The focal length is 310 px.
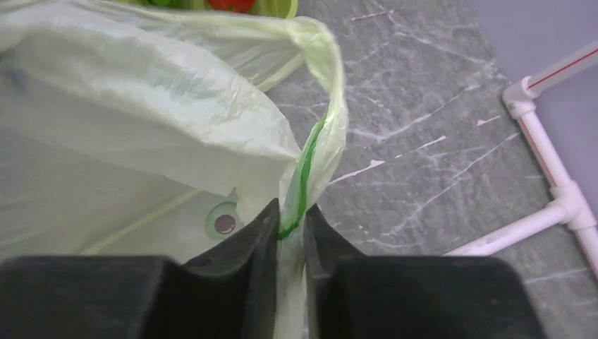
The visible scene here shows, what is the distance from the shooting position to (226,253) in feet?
0.270

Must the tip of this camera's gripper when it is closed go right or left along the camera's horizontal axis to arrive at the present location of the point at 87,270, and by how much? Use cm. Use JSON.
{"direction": "left", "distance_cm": 1.8}

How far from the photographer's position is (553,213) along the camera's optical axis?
0.438 metres

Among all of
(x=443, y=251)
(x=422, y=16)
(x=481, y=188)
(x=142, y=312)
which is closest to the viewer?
(x=142, y=312)

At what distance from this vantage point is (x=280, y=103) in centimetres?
42.7

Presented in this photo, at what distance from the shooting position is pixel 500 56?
510mm

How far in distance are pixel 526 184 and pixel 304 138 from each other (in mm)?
354

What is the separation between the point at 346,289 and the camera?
0.032 m

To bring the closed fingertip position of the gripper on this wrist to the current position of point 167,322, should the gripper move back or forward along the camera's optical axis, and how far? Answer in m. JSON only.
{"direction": "back", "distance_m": 0.114}

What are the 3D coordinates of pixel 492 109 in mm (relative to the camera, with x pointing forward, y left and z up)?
(489, -303, 94)

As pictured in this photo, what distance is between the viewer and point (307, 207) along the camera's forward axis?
0.398 ft

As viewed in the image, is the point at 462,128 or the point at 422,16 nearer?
the point at 462,128

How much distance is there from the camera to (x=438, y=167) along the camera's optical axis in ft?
1.473

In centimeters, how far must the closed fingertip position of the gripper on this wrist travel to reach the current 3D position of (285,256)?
3.5

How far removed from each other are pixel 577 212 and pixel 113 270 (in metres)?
0.585

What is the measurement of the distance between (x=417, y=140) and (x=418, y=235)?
0.137 metres

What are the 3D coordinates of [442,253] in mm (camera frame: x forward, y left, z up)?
(421, -191, -118)

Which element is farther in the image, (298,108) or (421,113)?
(421,113)

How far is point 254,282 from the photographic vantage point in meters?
0.072

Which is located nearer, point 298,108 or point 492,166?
point 298,108

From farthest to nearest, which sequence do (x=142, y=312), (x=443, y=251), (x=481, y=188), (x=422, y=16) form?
(x=422, y=16)
(x=481, y=188)
(x=443, y=251)
(x=142, y=312)

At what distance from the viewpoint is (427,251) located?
1.372ft

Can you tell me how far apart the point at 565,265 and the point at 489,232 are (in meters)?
0.132

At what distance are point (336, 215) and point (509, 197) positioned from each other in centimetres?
27.5

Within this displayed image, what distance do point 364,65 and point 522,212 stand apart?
12.87 inches

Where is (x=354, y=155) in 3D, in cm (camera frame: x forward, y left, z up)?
(42.9, -7.0, 1.7)

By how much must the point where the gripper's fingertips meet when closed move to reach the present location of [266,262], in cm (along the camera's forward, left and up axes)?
(-5.9, 0.6, -0.9)
